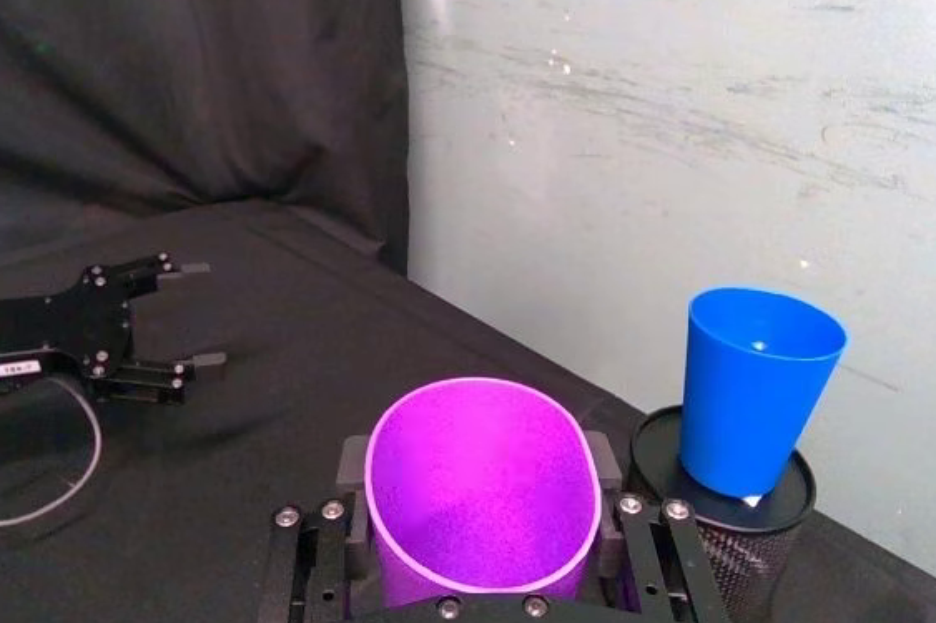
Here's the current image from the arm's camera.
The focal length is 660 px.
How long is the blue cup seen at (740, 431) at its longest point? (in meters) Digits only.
0.095
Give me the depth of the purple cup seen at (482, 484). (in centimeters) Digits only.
16.9
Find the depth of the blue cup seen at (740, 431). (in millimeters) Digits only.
280
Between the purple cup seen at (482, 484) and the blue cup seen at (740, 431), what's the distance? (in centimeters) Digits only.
16.5
